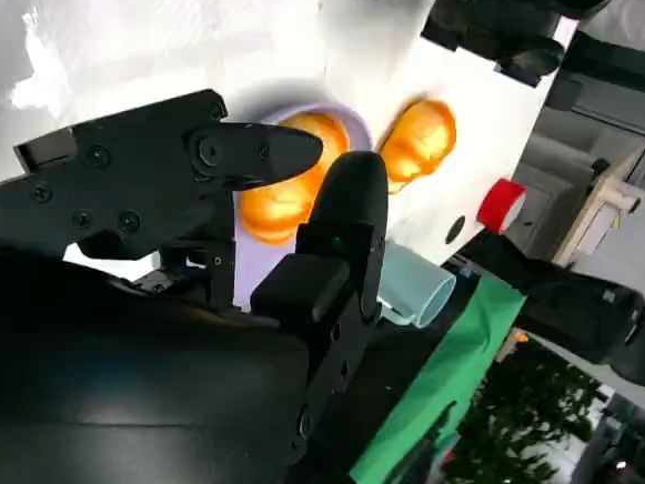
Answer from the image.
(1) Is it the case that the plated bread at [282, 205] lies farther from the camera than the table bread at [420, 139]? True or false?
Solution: False.
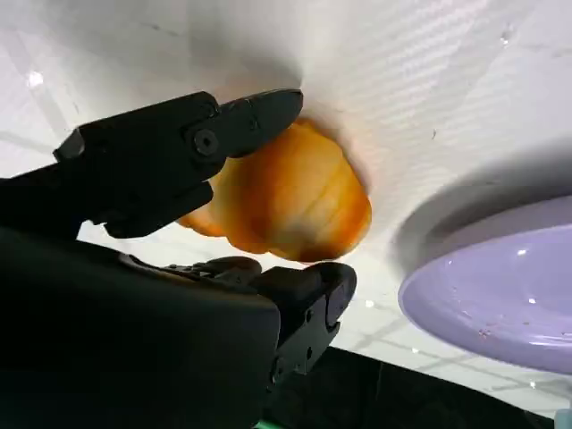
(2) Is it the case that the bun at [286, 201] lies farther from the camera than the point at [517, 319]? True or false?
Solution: False.
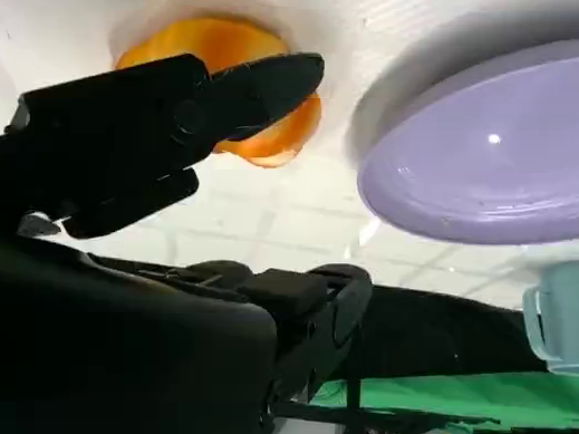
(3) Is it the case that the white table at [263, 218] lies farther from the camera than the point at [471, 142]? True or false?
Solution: True.
